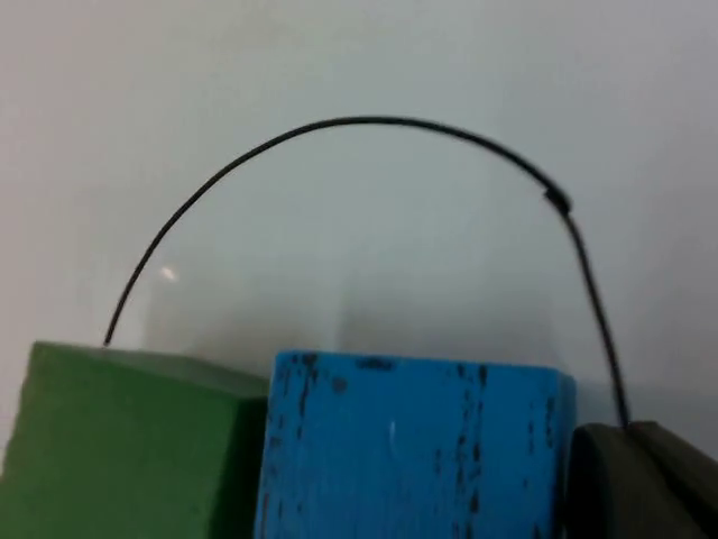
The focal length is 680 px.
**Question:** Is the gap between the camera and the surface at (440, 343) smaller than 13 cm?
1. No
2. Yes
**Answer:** 1

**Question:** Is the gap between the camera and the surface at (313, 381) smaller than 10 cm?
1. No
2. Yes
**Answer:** 1

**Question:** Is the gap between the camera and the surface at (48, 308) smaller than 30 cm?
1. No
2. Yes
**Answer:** 2

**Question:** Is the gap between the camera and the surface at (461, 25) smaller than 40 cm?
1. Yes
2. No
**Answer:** 1

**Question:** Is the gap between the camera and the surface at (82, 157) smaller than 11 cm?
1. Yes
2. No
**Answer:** 2

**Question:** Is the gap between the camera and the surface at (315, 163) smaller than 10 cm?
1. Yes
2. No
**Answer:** 2

